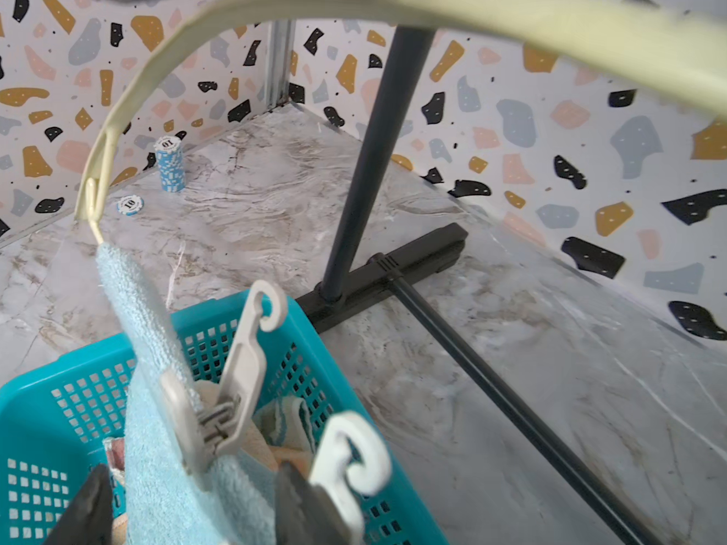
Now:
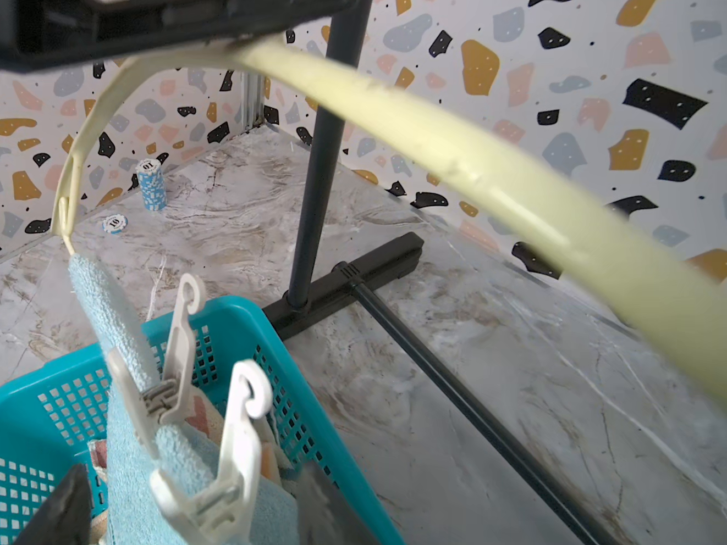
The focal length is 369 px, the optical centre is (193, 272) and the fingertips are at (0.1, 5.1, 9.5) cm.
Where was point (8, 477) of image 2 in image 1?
[19, 479]
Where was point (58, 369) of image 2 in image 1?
[74, 363]
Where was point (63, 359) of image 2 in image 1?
[80, 352]
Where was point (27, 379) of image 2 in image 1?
[40, 373]
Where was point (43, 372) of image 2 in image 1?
[58, 365]
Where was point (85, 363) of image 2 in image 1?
[104, 357]
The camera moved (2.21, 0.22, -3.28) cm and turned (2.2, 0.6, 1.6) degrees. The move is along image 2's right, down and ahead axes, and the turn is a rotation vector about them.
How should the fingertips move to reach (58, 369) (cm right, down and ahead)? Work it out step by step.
Match in image 1: (74, 363)
Lens distortion: small
Corrected for the turn = (74, 363) rotated by (-2.2, -0.6, -1.6) degrees = (71, 382)
Parallax in x = 71 − 58 = 13 px
Pixels from centre = 71 − 193 = -122 px
Depth = (focal length × move right − pixels from centre × move ahead) ÷ parallax = (369 × 2.21 − (-122) × (-3.28)) ÷ 13 = (815.49 − 400.16) ÷ 13 = 415.33 ÷ 13 = 31.9 cm
Right of the camera ≈ -11.7 cm
Down from the camera ≈ 7.8 cm
From the fingertips = (right, down, depth) − fingertips = (-11.7, 7.8, 31.9) − (0.1, 5.1, 9.5) = (-11.8, 2.7, 22.4) cm
Between the fingers? no
